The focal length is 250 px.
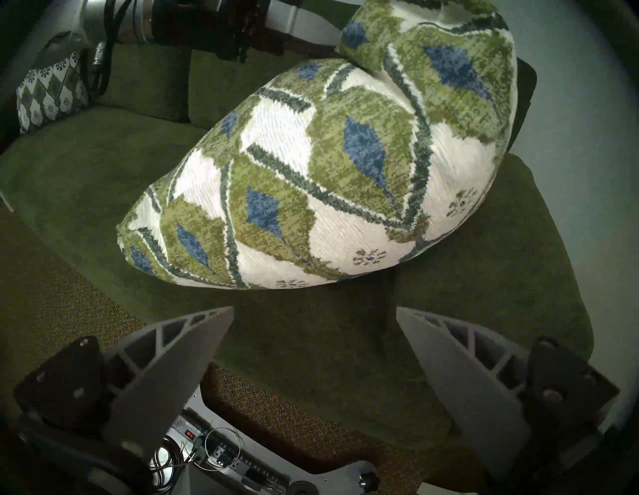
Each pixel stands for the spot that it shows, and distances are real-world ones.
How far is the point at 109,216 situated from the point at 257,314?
43.3 cm

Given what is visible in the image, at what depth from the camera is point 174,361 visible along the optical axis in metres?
0.070

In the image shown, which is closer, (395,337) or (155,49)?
(395,337)

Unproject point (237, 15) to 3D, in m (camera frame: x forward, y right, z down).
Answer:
(0.150, -0.059, -0.172)

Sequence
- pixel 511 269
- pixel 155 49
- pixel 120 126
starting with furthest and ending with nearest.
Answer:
1. pixel 120 126
2. pixel 155 49
3. pixel 511 269

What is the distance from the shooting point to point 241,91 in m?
0.671

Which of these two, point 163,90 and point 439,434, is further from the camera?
point 163,90

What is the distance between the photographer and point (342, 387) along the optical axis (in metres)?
0.385

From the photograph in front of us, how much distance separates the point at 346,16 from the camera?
1.717 ft

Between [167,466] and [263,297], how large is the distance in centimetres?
63.7

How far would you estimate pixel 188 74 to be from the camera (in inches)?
28.41

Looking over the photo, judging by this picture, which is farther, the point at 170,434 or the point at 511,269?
the point at 170,434

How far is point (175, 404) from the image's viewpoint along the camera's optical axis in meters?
0.069

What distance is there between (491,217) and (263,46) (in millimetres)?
404

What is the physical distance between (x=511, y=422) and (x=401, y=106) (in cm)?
13.7

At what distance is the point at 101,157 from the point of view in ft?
2.057

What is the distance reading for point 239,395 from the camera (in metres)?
0.779

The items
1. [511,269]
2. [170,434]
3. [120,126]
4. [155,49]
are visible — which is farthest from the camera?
[120,126]

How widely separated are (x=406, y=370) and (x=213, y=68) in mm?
914

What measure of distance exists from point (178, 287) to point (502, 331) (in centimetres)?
52.3

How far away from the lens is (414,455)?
71.9 cm

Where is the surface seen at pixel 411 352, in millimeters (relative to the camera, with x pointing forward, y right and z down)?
(329, 135, 151)

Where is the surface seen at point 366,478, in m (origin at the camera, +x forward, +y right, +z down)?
(0.549, 0.139, 0.629)
